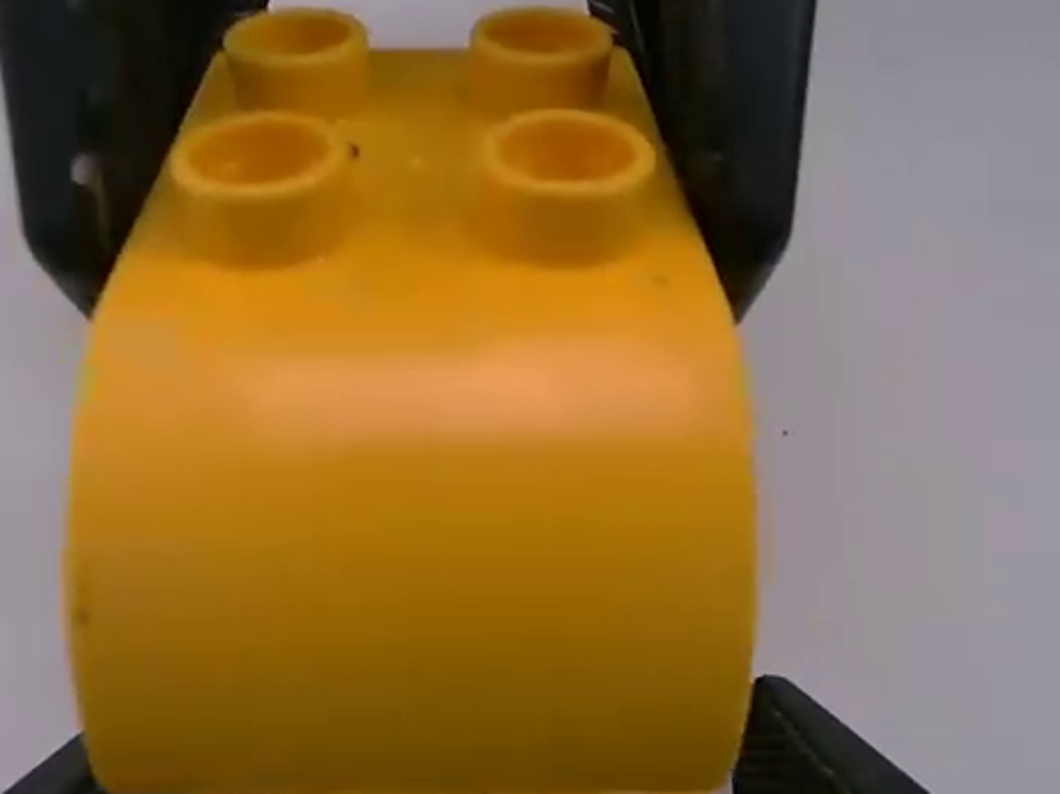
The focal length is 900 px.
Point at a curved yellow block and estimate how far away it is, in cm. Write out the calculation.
Location: (416, 542)
Edge pixels: (79, 403), (749, 403)
Apparent span = 749 - 79 = 670 px
True span ≈ 3.2 cm
Distance = focal length * true span / apparent span = 900 * 3.2 / 670 = 4.3 cm
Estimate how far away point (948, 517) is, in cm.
13.1
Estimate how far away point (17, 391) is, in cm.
15.6
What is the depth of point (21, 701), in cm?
11.7
